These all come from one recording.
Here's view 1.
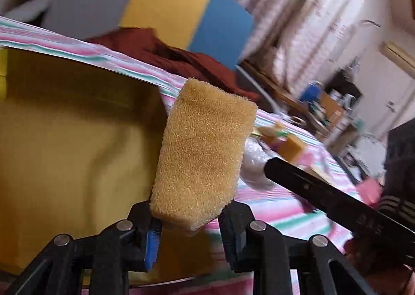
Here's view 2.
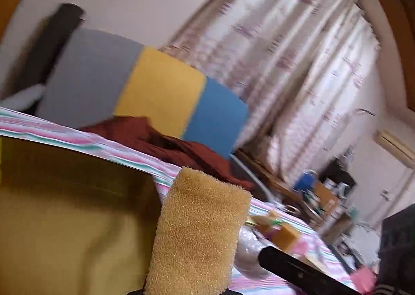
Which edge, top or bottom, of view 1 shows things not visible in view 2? bottom
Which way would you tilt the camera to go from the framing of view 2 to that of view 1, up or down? down
